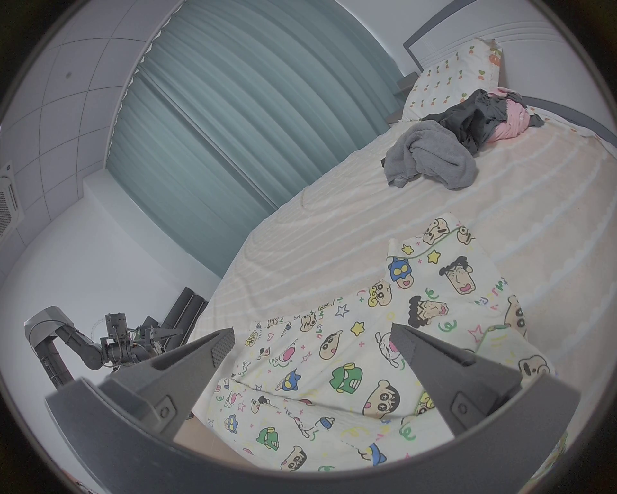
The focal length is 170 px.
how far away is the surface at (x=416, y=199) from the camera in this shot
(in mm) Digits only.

348

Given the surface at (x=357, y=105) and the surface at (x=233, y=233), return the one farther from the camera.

surface at (x=233, y=233)

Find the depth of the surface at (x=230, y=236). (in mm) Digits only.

1951

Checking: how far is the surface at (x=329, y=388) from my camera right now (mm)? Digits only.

197

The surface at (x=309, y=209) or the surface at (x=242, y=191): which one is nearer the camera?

surface at (x=309, y=209)

